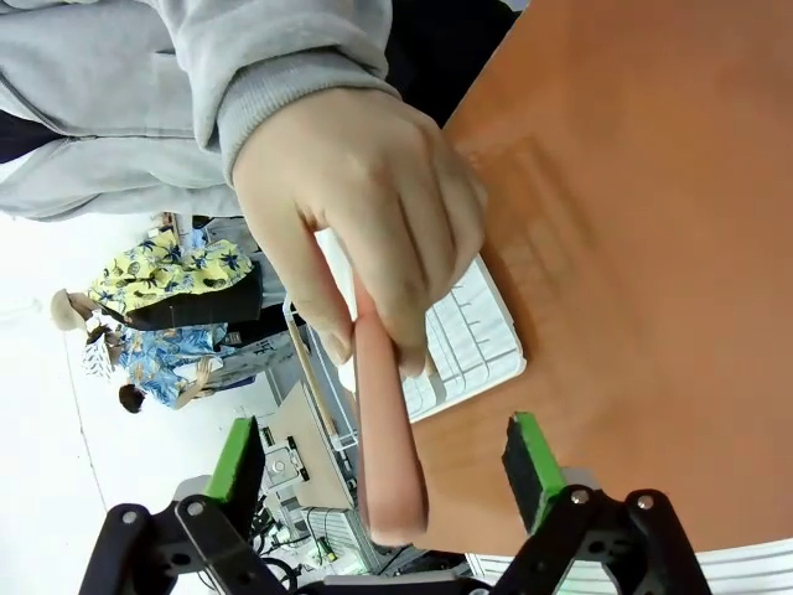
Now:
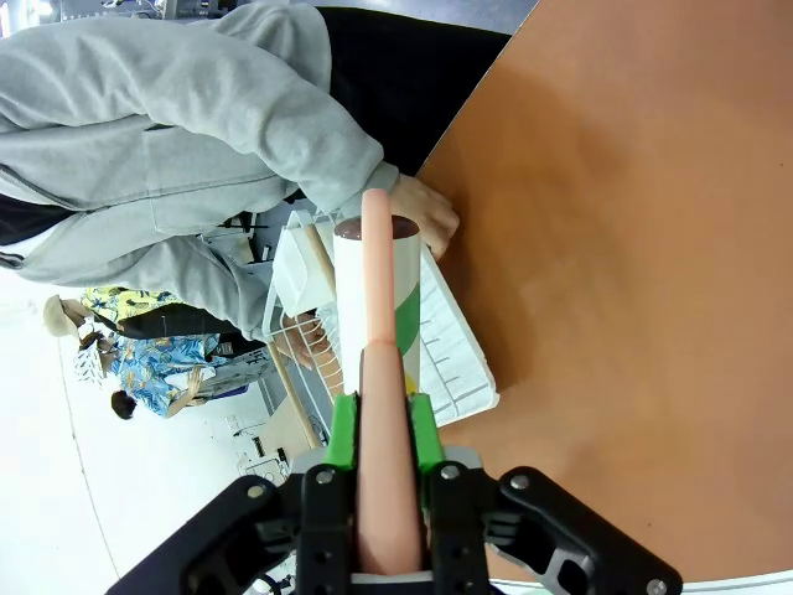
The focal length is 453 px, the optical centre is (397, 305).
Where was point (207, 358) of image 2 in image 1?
[215, 348]
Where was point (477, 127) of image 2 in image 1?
[488, 105]
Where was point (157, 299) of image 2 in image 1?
[165, 290]
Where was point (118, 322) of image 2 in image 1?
[126, 314]
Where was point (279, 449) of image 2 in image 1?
[289, 437]
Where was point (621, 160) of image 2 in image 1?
[631, 133]
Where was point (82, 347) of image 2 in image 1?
[90, 341]
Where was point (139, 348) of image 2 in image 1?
[147, 340]
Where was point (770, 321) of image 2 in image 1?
[779, 285]
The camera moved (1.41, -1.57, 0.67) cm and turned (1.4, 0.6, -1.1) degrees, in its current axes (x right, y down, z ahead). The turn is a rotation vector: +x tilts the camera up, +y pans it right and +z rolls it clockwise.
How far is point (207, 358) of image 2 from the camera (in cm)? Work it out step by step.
Match in image 1: (215, 348)
Lens distortion: too large to triangulate
Estimated depth ≈ 234.9 cm
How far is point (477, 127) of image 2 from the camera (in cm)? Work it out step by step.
Match in image 1: (488, 105)
Lens distortion: too large to triangulate
Estimated depth ≈ 50.6 cm
